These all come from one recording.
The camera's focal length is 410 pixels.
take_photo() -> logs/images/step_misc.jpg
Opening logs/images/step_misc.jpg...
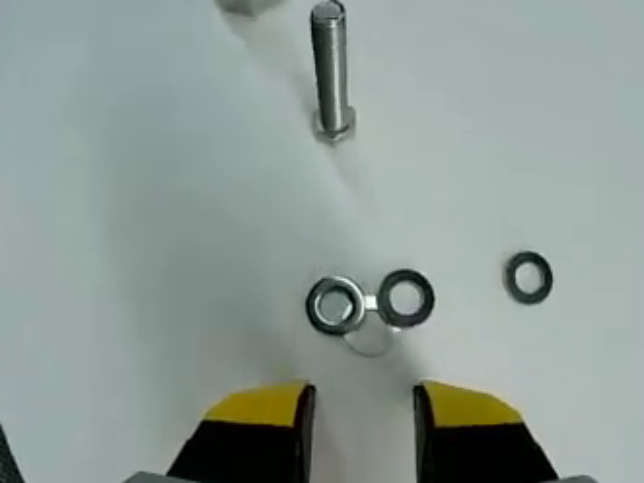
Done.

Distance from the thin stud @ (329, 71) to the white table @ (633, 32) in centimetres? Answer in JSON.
{"value_cm": 19.1}
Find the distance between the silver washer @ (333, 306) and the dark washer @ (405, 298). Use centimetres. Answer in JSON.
{"value_cm": 2.4}
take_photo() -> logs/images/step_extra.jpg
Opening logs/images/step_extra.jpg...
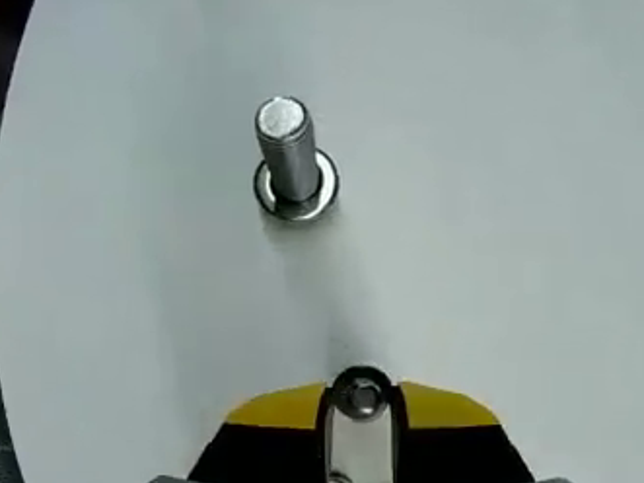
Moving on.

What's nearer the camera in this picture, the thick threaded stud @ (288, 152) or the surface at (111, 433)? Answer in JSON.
{"value": "thick threaded stud @ (288, 152)"}
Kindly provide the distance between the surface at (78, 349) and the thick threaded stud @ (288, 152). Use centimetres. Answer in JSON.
{"value_cm": 14.7}
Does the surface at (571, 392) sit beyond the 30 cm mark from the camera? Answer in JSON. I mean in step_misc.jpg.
{"value": false}
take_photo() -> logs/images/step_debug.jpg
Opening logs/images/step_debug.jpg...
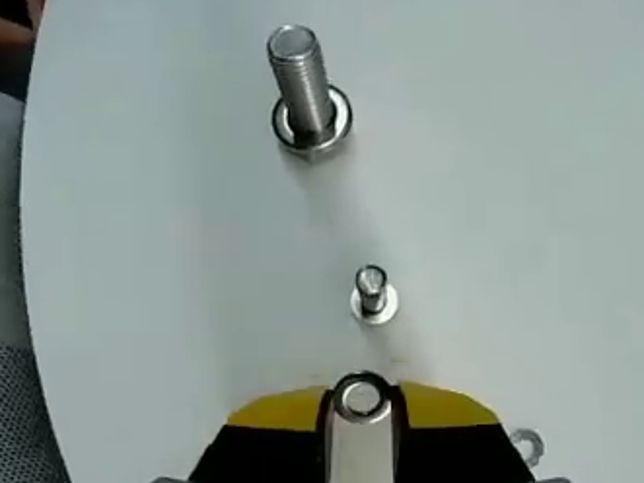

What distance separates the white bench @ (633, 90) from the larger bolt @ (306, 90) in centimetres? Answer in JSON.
{"value_cm": 20.2}
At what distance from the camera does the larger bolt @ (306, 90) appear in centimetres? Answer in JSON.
{"value_cm": 15.2}
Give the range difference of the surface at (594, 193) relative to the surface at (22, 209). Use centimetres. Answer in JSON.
{"value_cm": -4.6}
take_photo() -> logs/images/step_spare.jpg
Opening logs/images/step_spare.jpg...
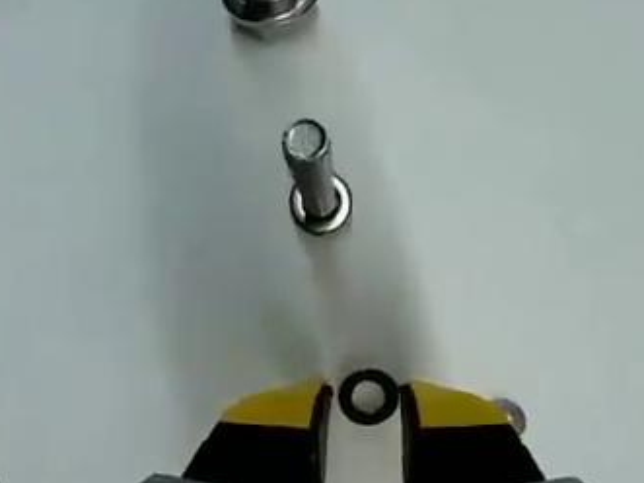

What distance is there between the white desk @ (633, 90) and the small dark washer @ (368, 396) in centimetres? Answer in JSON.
{"value_cm": 17.4}
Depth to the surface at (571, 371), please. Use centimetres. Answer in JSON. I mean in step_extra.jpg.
{"value_cm": 16.4}
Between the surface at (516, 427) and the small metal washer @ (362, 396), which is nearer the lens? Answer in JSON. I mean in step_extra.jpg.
{"value": "small metal washer @ (362, 396)"}
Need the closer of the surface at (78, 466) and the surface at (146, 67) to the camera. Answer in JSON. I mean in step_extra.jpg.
{"value": "surface at (78, 466)"}
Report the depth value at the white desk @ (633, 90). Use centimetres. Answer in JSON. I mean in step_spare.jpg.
{"value_cm": 13.9}
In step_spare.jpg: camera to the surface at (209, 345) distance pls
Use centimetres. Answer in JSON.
{"value_cm": 13.6}
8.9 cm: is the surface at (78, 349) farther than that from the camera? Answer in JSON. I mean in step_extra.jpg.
{"value": true}
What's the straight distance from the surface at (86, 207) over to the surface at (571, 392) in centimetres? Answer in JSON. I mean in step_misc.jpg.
{"value_cm": 20.5}
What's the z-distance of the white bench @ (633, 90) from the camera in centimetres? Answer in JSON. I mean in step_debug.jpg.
{"value_cm": 18.6}
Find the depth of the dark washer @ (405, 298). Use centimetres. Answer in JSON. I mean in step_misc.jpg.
{"value_cm": 13.7}
